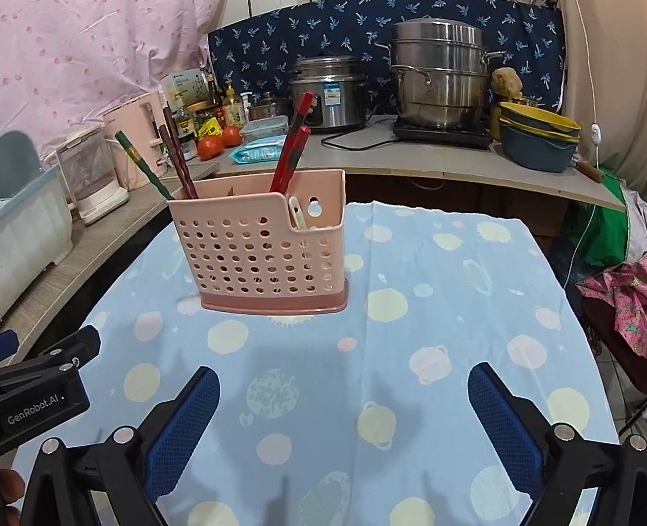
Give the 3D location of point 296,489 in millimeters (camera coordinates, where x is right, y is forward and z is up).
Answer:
(-25, 191, -175)

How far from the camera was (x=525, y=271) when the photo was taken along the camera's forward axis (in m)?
0.36

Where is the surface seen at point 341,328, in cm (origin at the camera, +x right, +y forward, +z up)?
(1.9, 32.3, -7.0)

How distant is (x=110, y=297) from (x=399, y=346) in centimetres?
43.6

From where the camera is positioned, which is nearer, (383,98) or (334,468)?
(334,468)

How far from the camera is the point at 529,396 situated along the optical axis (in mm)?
221

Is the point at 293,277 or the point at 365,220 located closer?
the point at 293,277

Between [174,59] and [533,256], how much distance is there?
137.6 cm

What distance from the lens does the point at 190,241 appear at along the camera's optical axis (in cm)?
31.5

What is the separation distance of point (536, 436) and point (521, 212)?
812mm

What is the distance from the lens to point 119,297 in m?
0.40

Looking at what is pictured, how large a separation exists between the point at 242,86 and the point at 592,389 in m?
1.50

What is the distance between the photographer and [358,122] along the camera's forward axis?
94.0 centimetres

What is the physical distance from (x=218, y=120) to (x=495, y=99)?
0.98 metres

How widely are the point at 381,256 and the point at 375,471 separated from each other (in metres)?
0.28

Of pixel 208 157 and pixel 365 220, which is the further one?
pixel 208 157

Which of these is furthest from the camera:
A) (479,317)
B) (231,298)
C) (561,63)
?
(561,63)

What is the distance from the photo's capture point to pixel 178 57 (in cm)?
96.1

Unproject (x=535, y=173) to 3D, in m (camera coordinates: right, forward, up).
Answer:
(0.515, 0.602, 0.231)

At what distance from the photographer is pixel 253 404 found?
0.843ft

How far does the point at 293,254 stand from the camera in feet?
1.01

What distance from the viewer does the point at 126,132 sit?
0.63 m

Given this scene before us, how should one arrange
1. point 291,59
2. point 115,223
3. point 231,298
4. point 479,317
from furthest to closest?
point 291,59 → point 115,223 → point 231,298 → point 479,317
